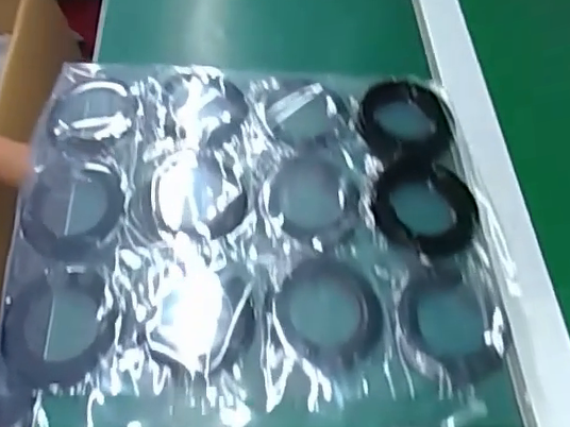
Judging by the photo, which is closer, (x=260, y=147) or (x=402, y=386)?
(x=402, y=386)

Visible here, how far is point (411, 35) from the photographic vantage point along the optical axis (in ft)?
2.23

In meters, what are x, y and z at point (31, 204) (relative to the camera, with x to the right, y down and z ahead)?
(-0.182, -0.007, 0.426)

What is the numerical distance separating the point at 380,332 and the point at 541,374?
0.10 m

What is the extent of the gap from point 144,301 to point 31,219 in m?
0.10

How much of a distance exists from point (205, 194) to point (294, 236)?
70mm

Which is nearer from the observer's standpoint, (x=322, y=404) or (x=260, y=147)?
(x=322, y=404)

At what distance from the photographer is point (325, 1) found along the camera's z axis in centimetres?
65.6

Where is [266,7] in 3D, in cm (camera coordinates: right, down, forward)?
(-2.2, -23.4, 67.2)

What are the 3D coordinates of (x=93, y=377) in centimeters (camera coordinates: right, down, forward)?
(-11.6, 9.6, 37.1)

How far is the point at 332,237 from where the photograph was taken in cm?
44.4

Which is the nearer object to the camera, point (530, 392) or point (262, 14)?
point (530, 392)

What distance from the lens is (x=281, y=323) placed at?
41.0cm

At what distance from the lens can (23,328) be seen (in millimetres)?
380

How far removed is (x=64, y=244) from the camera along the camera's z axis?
412 millimetres

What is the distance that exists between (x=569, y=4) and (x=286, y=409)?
2.364ft

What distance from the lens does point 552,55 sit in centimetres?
88.8

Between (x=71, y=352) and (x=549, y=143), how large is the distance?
81.0 cm

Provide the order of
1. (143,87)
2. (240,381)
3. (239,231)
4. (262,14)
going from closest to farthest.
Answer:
(240,381)
(239,231)
(143,87)
(262,14)

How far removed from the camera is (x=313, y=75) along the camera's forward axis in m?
0.51

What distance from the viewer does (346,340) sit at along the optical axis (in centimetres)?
40.8

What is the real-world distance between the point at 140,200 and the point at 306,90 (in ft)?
0.56

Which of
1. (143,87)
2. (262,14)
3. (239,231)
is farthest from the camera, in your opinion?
(262,14)
